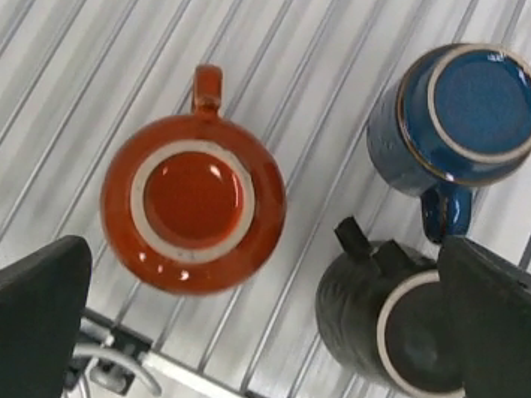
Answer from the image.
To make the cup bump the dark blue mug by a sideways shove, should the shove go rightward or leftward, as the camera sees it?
rightward

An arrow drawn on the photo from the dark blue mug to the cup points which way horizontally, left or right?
left

